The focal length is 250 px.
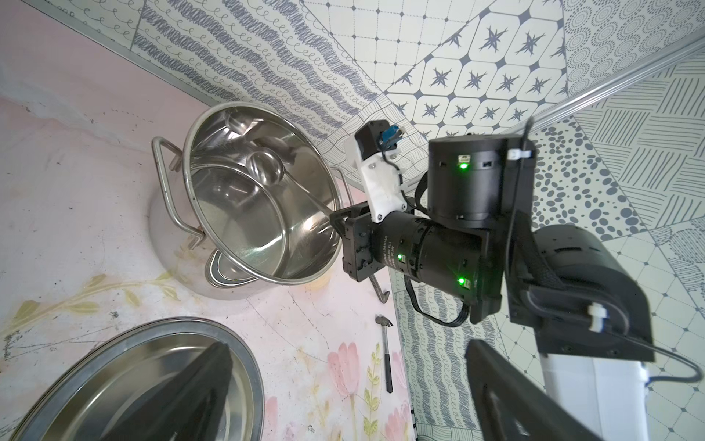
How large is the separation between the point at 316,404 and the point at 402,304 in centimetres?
46.4

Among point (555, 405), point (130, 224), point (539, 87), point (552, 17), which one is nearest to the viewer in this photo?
point (555, 405)

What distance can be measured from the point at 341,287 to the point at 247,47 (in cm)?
52.6

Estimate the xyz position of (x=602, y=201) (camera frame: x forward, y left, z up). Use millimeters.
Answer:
(586, -604, 29)

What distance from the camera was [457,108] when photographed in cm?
65.7

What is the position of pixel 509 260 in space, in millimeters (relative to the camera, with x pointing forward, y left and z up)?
(179, -117, -31)

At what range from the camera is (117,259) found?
1.076 ft

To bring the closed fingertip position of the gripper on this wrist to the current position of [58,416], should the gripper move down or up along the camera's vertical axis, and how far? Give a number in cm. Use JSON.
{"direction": "down", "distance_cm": 14.1}

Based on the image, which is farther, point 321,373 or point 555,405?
point 321,373

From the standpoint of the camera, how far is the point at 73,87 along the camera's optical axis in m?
0.35

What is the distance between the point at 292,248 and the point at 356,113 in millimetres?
353

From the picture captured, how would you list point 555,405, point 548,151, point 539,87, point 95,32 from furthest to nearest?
point 548,151
point 539,87
point 95,32
point 555,405

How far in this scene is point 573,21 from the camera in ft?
1.63

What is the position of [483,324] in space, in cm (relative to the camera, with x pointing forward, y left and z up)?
(68.2, -37.4, -28.2)

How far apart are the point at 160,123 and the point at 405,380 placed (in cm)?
81.3

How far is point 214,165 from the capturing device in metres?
0.47

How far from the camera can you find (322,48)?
48.1cm

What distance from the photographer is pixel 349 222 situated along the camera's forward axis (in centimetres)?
24.5

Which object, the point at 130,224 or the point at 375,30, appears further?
the point at 375,30

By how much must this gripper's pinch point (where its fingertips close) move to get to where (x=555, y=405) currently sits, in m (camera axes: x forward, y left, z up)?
(-0.032, -0.053, 0.005)

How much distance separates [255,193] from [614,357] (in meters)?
0.53

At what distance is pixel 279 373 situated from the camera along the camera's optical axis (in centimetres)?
44.1

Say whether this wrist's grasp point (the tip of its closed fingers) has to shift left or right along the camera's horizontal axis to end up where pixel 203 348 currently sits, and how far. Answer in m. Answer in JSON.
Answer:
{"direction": "left", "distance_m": 0.210}

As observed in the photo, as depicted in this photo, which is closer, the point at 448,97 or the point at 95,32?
the point at 95,32

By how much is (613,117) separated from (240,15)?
874mm

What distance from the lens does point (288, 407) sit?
431 mm

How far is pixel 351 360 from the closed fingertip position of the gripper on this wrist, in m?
0.55
